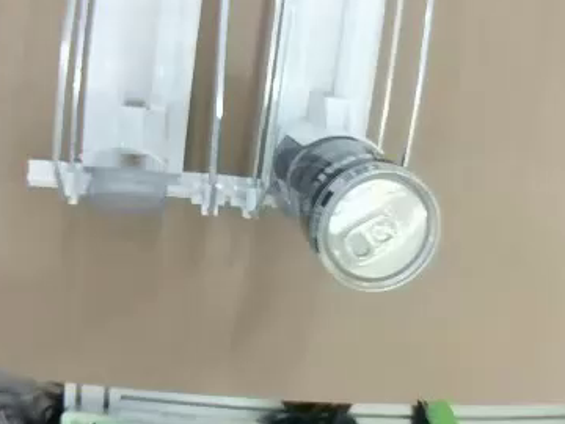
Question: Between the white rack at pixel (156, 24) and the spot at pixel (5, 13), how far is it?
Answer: ~0.099 metres.

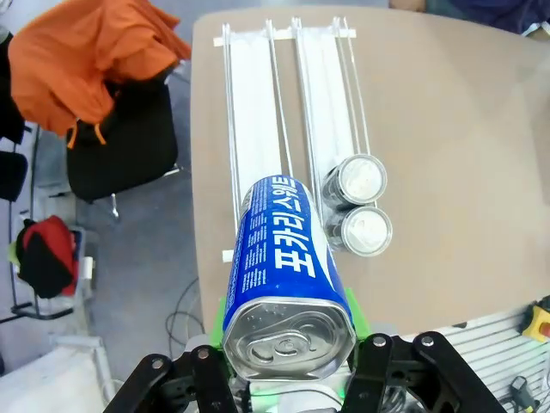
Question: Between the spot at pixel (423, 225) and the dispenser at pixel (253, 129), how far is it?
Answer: ~0.315 metres.

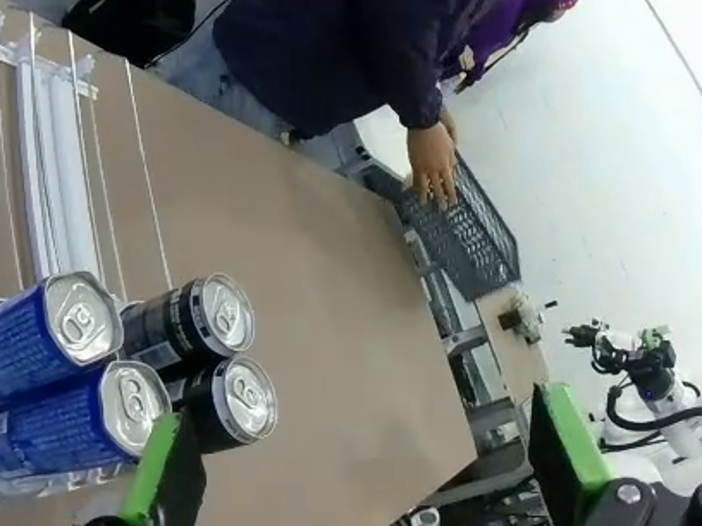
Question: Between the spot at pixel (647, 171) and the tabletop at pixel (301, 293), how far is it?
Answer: ~4.376 metres.

